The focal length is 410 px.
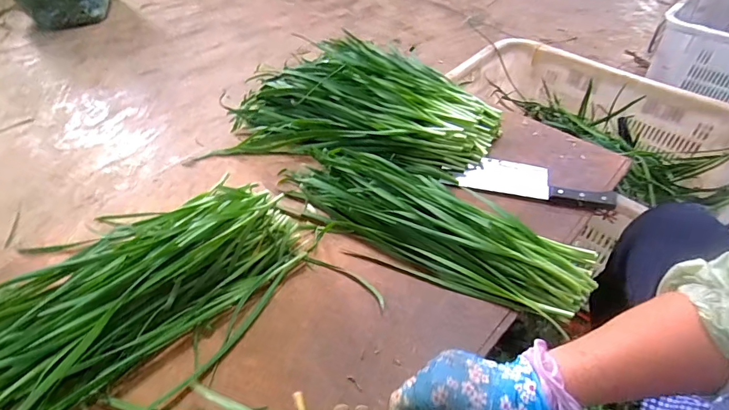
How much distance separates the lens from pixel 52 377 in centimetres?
42.5

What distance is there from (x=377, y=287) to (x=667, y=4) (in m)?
2.292

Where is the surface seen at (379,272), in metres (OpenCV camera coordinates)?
(0.021, 0.093, 0.565)

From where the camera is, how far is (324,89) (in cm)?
76.1

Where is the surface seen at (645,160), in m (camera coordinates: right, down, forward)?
(0.657, -0.104, 0.954)

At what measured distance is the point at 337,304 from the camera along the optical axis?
1.743 feet

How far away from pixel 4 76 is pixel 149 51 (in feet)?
1.674

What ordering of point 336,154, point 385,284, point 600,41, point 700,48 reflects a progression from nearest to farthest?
point 385,284
point 336,154
point 700,48
point 600,41

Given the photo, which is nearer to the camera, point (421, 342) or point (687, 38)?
point (421, 342)

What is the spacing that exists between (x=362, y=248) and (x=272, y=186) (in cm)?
19.9

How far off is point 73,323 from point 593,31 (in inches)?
82.81

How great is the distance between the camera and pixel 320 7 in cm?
185.6

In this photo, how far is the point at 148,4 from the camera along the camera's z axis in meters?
1.882

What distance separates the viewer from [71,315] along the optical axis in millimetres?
465

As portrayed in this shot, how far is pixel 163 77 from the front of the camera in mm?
1649

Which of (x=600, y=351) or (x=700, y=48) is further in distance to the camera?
(x=700, y=48)

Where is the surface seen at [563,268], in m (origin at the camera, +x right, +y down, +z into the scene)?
(0.255, 0.081, 0.523)

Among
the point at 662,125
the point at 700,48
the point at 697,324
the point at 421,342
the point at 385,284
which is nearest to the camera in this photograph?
the point at 697,324

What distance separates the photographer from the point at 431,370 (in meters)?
0.352

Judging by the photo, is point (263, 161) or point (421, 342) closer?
point (421, 342)

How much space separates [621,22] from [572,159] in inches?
63.46

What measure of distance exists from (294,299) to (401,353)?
6.12 inches

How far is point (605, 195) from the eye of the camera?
62.4 cm
